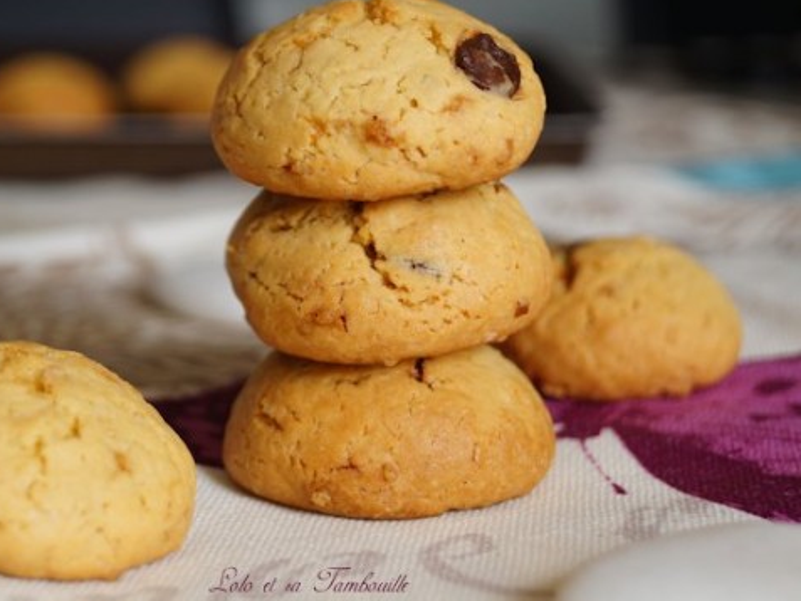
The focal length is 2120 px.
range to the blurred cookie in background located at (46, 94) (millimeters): 711
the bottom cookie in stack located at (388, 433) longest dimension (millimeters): 57
